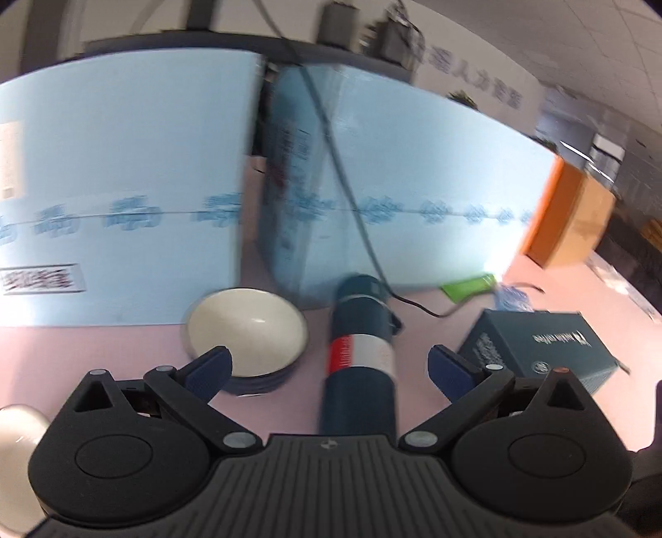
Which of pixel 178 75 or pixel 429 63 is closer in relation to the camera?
pixel 178 75

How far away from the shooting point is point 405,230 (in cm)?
34.9

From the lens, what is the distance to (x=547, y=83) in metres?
3.641

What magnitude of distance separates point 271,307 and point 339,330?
7.2 centimetres

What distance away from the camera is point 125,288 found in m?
0.259

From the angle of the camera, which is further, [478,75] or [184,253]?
[478,75]

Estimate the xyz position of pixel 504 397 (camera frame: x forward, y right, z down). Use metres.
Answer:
(0.079, 0.053, 0.037)

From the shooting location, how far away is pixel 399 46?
0.301 m

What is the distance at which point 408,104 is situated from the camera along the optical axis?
248 millimetres

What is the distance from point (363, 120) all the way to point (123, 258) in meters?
0.251

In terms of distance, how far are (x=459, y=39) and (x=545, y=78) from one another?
1.900m

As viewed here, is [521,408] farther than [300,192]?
No

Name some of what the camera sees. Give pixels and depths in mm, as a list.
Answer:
- dark blue flask (359, 364): 244 mm
- dark blue coffee box (538, 348): 251 mm
- pink table (104, 356): 248 mm
- white bowl (247, 331): 299 mm

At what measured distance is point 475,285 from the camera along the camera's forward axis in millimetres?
479

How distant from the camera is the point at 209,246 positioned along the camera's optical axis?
26.3 centimetres

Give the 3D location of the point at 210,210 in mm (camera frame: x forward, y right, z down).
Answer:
(243, -101, -57)

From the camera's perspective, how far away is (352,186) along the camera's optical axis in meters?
0.284

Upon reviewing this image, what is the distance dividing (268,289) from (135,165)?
227 millimetres
